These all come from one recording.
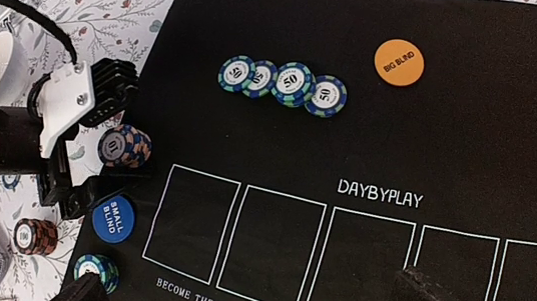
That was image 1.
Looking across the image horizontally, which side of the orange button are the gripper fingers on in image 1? left
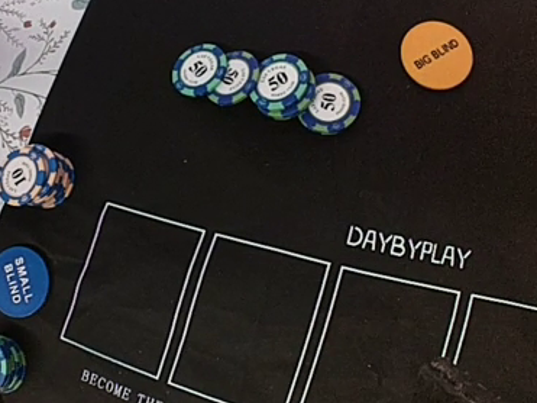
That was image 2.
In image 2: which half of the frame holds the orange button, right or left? right
